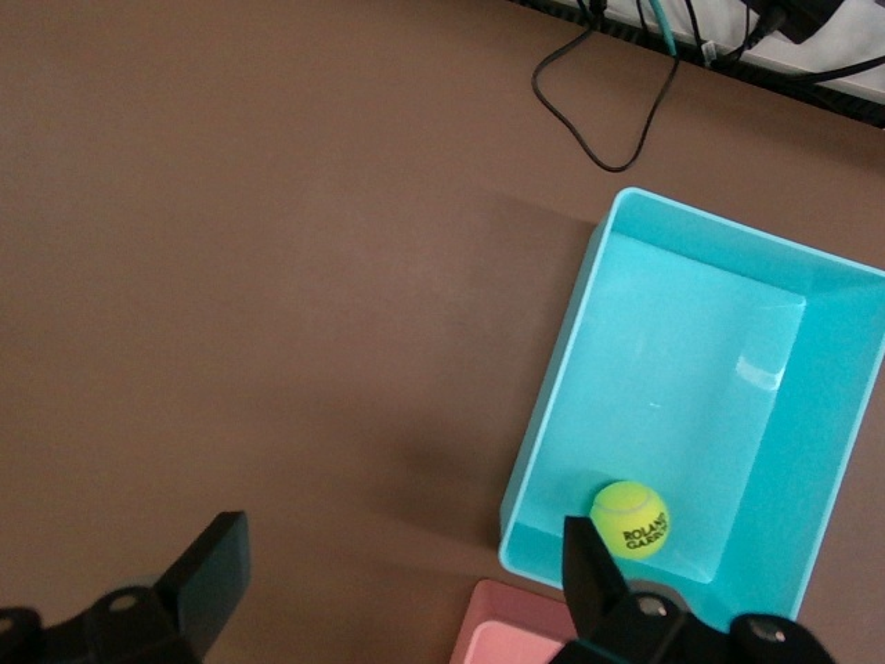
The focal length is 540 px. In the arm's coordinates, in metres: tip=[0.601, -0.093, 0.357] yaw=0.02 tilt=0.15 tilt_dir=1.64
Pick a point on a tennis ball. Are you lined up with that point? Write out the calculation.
Tennis ball: at (631, 518)
Going straight down, the gripper lands at: (434, 407)
Error right in the image ~ 0.173 m
Error up in the image ~ -0.093 m
Image right, in the arm's axes = (cos(yaw), sin(yaw)) = (cos(0.02), sin(0.02)) = (1.000, 0.020)
Image up, in the arm's axes = (-sin(yaw), cos(yaw)) = (-0.020, 1.000)
Move = error right * image right + error up * image up = 0.173 * (1.000, 0.020) + (-0.093) * (-0.020, 1.000) = (0.175, -0.090) m
New position = tip + move = (0.601, -0.093) + (0.175, -0.090) = (0.776, -0.183) m
Distance to move = sqrt(0.175**2 + (-0.090)**2) = 0.197 m
Lined up (within 0.02 m)? 0.197 >= 0.02, so no
